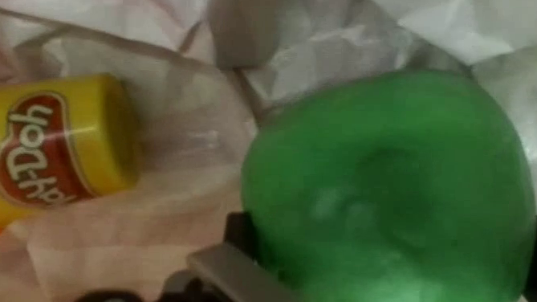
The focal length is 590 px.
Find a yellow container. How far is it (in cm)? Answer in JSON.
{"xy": [19, 153], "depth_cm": 17.0}
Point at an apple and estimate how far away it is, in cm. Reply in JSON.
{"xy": [385, 188], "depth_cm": 13.2}
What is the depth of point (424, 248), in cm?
13.0
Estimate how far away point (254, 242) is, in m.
0.146
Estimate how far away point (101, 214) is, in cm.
22.4
